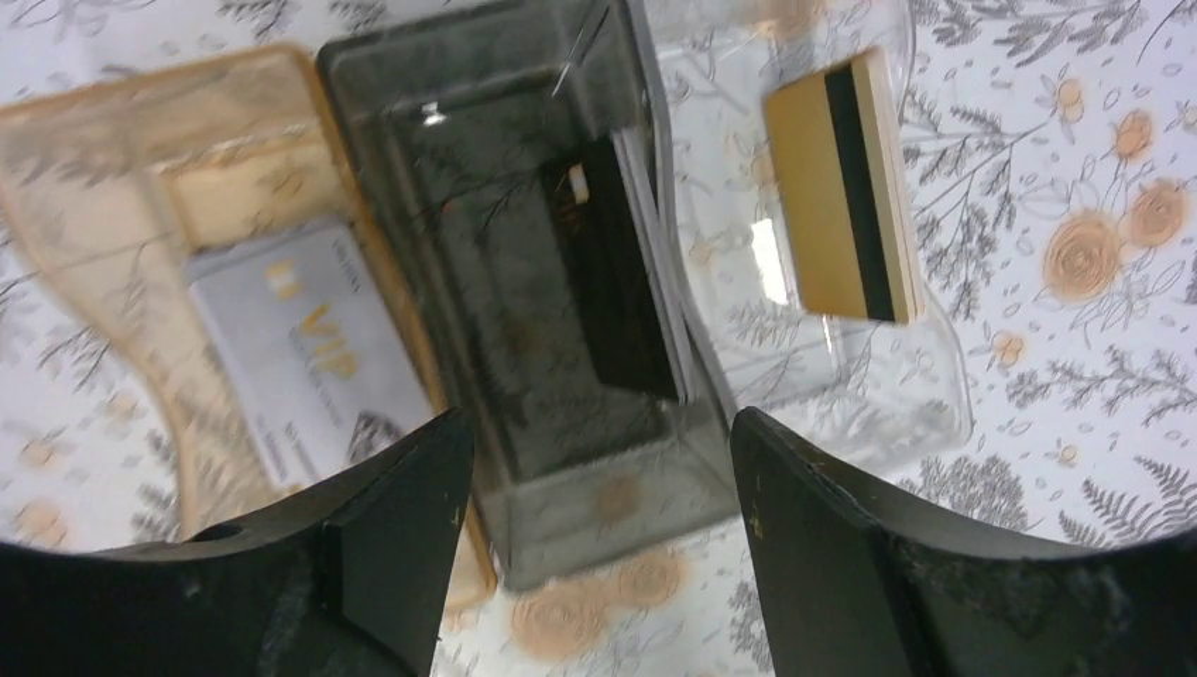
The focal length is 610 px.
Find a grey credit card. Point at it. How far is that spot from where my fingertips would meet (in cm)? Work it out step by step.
Where the fingertips would meet: at (601, 420), depth ≈ 14.9 cm
Grey credit card: at (284, 292), depth ≈ 20.7 cm
Ahead = object depth - fingertip depth = 20.7 - 14.9 = 5.8 cm
Right of the fingertips ≈ -10.8 cm
Down from the fingertips ≈ -3.6 cm
Straight-line distance = √(ahead² + right² + down²) = √(5.8² + (-10.8)² + (-3.6)²) = 12.8 cm
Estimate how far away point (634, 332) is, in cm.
20.1
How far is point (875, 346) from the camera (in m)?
0.26
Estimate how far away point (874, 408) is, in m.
0.27
